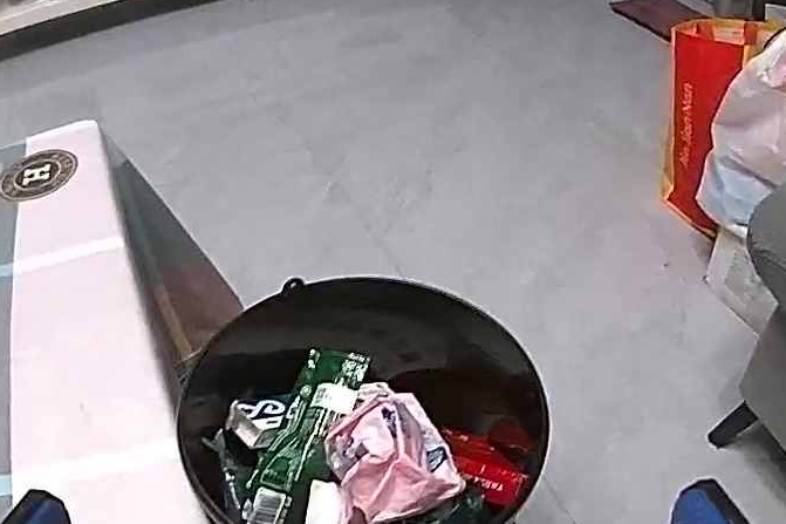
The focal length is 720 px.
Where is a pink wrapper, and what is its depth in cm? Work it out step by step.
Location: (390, 464)
Opposite edges: (358, 400), (416, 515)
Size in pixels = sqrt((416 - 358)^2 + (515 - 400)^2) = 129 px
Real size: about 7.0 cm
Distance = focal length * real size / size in pixels = 720 * 7.0 / 129 = 39.1 cm
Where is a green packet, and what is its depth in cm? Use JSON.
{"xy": [293, 458], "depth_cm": 42.3}
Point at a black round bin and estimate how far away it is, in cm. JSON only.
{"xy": [423, 342], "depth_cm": 51.7}
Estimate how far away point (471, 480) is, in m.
0.397
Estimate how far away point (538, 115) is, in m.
1.490
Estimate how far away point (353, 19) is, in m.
1.878
